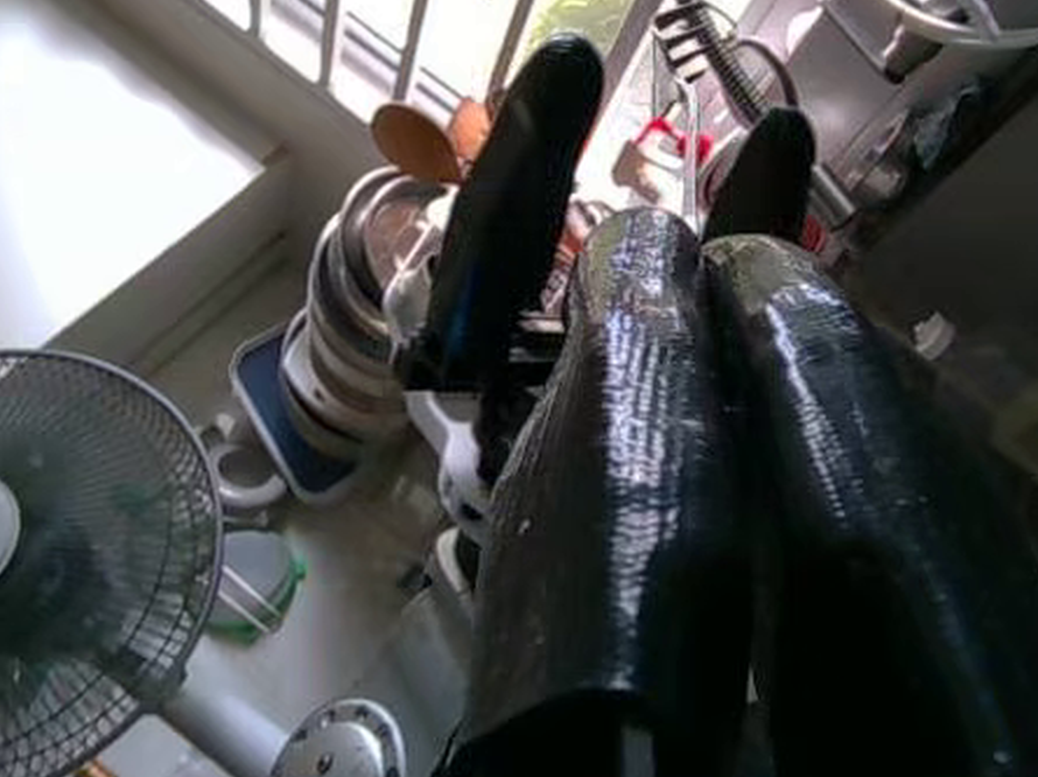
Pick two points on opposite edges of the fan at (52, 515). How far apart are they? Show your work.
Real size ~ 34.3 cm
Opposite edges: (36, 353), (78, 766)
Apparent size = sqrt((78 - 36)**2 + (766 - 353)**2) = 415 px
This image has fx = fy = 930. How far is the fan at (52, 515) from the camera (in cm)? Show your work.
Depth = focal length * real size / apparent size = 930 * 34.3 / 415 = 76.9 cm
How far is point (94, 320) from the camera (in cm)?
115.1
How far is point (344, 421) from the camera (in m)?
1.218
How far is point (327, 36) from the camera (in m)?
1.067
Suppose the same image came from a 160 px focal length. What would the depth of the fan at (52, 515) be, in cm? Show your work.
Depth = focal length * real size / apparent size = 160 * 34.3 / 415 = 13.2 cm
